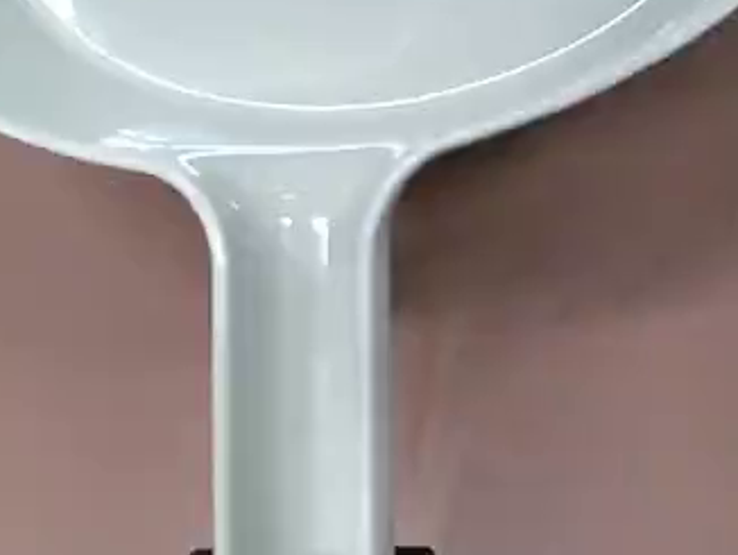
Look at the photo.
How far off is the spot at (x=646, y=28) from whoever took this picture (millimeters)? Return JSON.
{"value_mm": 166}
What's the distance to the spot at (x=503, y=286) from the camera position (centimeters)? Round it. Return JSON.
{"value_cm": 22}
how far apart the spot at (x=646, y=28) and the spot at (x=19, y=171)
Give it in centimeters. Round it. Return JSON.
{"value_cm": 16}
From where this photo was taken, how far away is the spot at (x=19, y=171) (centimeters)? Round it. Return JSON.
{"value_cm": 23}
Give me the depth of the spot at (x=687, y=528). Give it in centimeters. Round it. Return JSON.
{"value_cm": 23}
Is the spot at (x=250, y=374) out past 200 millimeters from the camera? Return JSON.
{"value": false}
